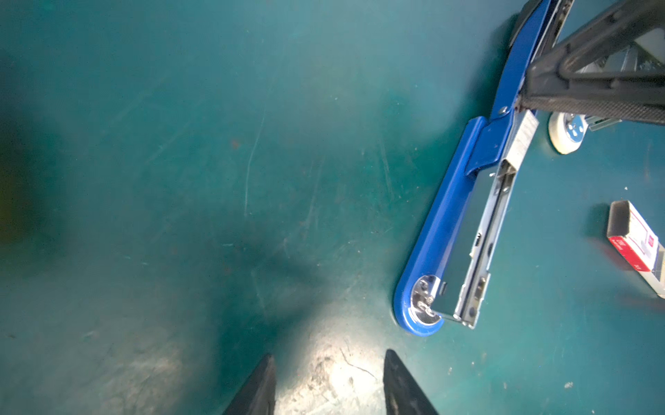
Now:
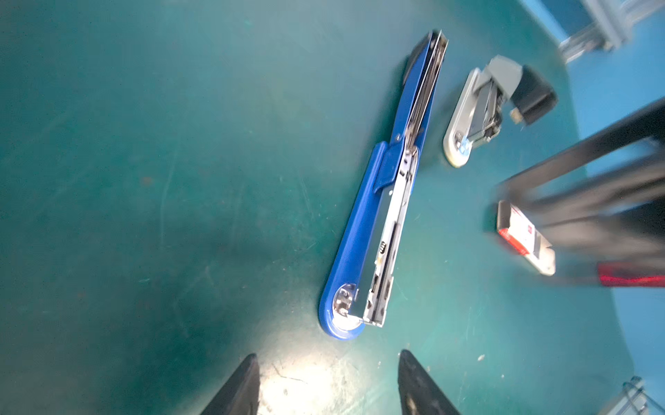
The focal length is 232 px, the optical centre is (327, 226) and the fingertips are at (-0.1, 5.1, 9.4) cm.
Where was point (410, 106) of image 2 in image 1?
[522, 73]
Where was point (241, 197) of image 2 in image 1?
[321, 169]
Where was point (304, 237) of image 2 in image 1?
[382, 219]
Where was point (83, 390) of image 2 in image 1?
[173, 342]
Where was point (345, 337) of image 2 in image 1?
[421, 333]
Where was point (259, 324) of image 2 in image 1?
[330, 306]
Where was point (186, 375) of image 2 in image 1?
[259, 345]
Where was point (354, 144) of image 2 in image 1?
[443, 118]
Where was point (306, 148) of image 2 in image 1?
[390, 120]
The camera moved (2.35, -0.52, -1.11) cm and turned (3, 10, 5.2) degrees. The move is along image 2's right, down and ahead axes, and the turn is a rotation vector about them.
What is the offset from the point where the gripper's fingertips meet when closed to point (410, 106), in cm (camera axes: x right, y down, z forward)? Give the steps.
Match in image 1: (522, 73)
Lens distortion: small
With the camera's turn undone = (522, 73) rotated by (-3, -10, -5.2) degrees = (445, 92)
Parallax in x = 445 − 410 = 35 px
Pixels from centre = 445 − 327 = 118 px
Depth = (focal length × move right − pixels from centre × move ahead) ÷ parallax = (232 × 2.35 − 118 × (-1.11)) ÷ 35 = (545.2 − (-130.98)) ÷ 35 = 676.18 ÷ 35 = 19.3 cm
Right of the camera ≈ 6.9 cm
Down from the camera ≈ -9.4 cm
From the fingertips = (right, down, depth) − fingertips = (6.9, -9.4, 19.3) − (-0.1, 5.1, 9.4) = (7.0, -14.5, 9.9) cm
Between the fingers? no
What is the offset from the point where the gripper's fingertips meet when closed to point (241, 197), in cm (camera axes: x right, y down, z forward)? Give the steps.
Match in image 1: (321, 169)
Lens distortion: small
With the camera's turn undone = (321, 169) rotated by (-3, -10, -5.2) degrees = (276, 183)
Parallax in x = 276 − 241 = 35 px
Pixels from centre = 276 − 327 = -51 px
Depth = (focal length × move right − pixels from centre × move ahead) ÷ parallax = (232 × 2.35 − (-51) × (-1.11)) ÷ 35 = (545.2 − 56.61) ÷ 35 = 488.59 ÷ 35 = 14.0 cm
Right of the camera = (x − centre x) × depth ÷ focal length = (241 − 327) × 14.0 ÷ 232 = -5.2 cm
Down from the camera = (y − centre y) × depth ÷ focal length = (197 − 226) × 14.0 ÷ 232 = -1.8 cm
From the fingertips = (right, down, depth) − fingertips = (-5.2, -1.8, 14.0) − (-0.1, 5.1, 9.4) = (-5.1, -6.9, 4.6) cm
Between the fingers? no
